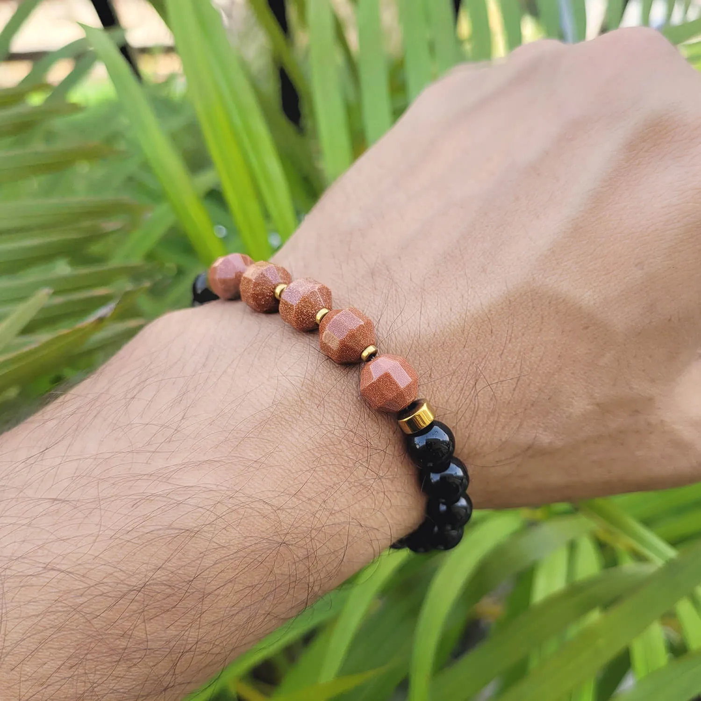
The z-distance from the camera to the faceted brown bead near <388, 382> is 154 mm.
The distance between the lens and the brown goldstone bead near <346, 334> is 158 mm.
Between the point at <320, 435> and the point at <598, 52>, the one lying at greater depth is the point at <598, 52>.
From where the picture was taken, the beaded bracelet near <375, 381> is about 154 mm away.
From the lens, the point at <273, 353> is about 166 mm away.
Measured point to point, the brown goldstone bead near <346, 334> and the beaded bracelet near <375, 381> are 10 mm apart.
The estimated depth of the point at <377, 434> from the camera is 160 mm.
